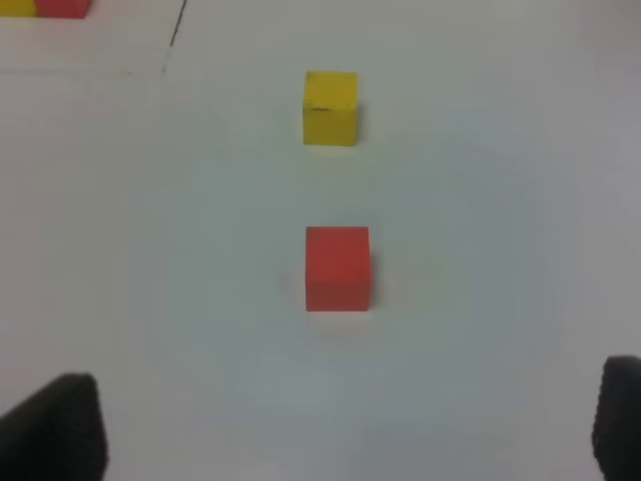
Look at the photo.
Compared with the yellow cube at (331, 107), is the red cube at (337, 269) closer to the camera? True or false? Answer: True
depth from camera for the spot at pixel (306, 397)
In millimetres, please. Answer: About 360 mm
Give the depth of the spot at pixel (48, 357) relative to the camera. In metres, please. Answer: About 0.372 m
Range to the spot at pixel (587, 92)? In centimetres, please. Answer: About 52.4 cm
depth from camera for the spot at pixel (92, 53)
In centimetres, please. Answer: About 53.9 cm
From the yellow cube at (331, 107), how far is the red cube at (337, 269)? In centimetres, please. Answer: About 14.0 cm
